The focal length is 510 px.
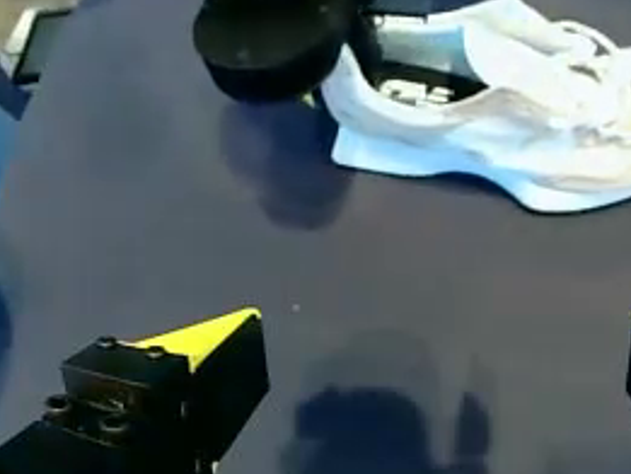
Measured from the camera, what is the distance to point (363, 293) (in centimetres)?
36.0

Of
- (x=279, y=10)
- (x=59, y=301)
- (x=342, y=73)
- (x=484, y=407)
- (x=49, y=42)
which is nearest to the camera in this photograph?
(x=279, y=10)

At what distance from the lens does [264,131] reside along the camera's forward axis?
0.401 meters

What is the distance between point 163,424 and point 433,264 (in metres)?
0.297

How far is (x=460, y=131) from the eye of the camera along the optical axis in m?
0.300

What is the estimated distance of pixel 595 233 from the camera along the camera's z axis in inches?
13.52

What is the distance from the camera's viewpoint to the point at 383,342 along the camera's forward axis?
350 millimetres

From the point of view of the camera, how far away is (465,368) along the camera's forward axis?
33.7cm

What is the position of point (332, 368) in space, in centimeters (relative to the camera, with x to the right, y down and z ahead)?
(0.8, 9.2, 35.1)

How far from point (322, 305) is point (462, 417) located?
0.124 meters

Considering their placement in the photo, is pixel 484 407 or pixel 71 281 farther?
pixel 71 281

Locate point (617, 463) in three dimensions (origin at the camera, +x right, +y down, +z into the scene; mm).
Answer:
(203, 179, 300)

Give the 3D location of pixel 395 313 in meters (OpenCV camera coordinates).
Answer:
(0.054, 0.054, 0.354)

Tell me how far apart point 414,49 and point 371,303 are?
18.2 cm

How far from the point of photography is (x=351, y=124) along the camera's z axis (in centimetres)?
33.1

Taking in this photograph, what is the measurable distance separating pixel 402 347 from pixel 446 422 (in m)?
0.061

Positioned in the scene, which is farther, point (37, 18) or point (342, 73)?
point (37, 18)

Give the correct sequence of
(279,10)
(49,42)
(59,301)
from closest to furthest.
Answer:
(279,10) < (59,301) < (49,42)

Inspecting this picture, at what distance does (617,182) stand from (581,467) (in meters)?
0.213

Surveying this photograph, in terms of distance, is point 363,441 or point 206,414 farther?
point 363,441

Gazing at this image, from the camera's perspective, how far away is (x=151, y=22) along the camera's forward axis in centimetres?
44.8

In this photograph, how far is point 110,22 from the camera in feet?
1.498
